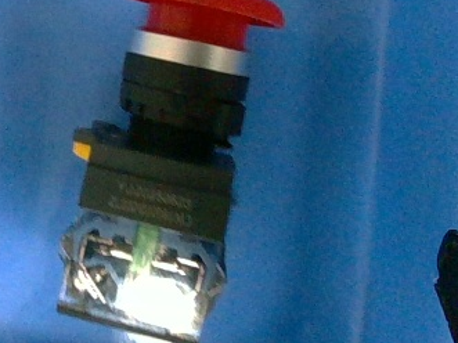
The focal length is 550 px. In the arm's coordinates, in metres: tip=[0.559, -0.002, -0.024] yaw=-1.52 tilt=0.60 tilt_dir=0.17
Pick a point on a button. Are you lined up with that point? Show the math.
Button: at (161, 172)
Going straight down, the gripper lands at: (201, 215)
Error right in the picture: about -0.010 m
Error up in the picture: about 0.008 m
Picture right, in the arm's axes = (cos(yaw), sin(yaw)) = (cos(-1.52), sin(-1.52)) = (0.051, -0.999)
Picture up, in the arm's axes = (-sin(yaw), cos(yaw)) = (0.999, 0.051)
Move = error right * picture right + error up * picture up = -0.010 * (0.051, -0.999) + 0.008 * (0.999, 0.051) = (0.007, 0.010) m
Goal = tip + move = (0.559, -0.002) + (0.007, 0.010) = (0.566, 0.008) m
Length of the move = sqrt(0.007^2 + 0.010^2) = 0.012 m
Lined up (within 0.02 m)? 0.012 < 0.02, so yes
